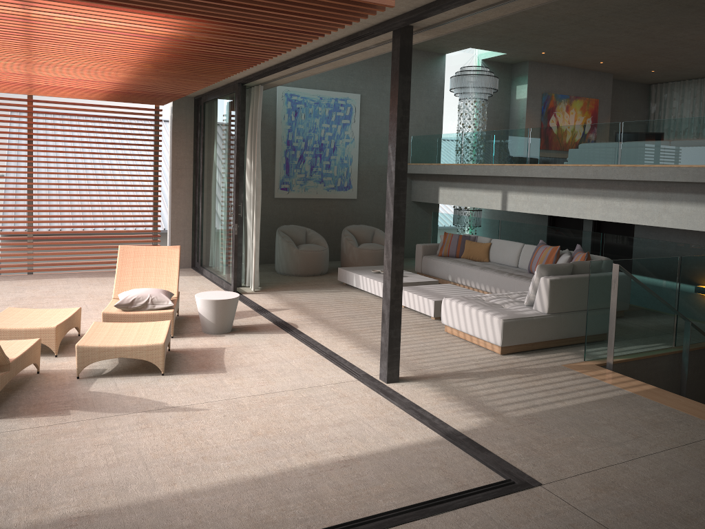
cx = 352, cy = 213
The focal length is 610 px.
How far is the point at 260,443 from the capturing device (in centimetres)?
394

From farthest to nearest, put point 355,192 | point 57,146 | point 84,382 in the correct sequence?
point 355,192
point 57,146
point 84,382

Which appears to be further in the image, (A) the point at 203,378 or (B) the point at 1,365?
(A) the point at 203,378

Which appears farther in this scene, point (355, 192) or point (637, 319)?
point (355, 192)

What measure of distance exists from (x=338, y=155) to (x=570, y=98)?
229 inches

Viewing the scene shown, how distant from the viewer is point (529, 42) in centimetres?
1143

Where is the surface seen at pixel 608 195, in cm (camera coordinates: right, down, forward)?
(351, -24, 833)

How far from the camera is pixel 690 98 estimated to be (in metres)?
14.9

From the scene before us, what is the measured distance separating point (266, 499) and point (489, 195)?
315 inches

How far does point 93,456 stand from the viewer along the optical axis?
3.69m

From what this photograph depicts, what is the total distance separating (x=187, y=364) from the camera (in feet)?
17.9

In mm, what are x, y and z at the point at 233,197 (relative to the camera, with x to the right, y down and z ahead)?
(-1673, -225, 8522)

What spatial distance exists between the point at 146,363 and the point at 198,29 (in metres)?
2.96

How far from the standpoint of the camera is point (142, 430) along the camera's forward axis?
407 centimetres

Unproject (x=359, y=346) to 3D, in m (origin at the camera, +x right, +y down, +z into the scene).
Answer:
(0.07, 1.34, 6.16)

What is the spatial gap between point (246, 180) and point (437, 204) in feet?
17.6

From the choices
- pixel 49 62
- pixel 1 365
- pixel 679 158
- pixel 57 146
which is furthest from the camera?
pixel 57 146

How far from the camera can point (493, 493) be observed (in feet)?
11.1

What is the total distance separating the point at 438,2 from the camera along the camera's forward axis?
13.7ft

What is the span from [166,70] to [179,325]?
2795mm

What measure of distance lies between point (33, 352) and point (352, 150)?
25.7 ft

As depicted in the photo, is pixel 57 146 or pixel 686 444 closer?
pixel 686 444

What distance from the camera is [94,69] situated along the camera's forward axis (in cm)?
652
